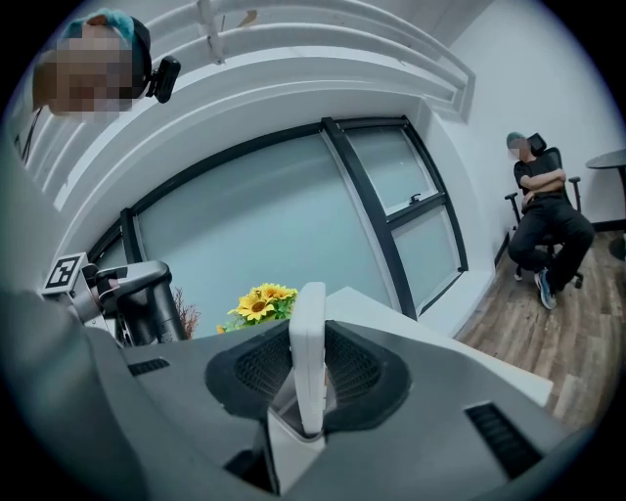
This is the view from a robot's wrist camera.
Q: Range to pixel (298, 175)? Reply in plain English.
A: Depth: 92.3 cm.
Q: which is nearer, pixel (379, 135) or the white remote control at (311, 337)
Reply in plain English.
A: The white remote control at (311, 337) is closer to the camera.
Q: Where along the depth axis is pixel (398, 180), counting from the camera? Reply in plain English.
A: It's 105.4 cm away.
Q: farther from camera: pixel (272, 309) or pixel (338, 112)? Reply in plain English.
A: Pixel (338, 112) is further away.
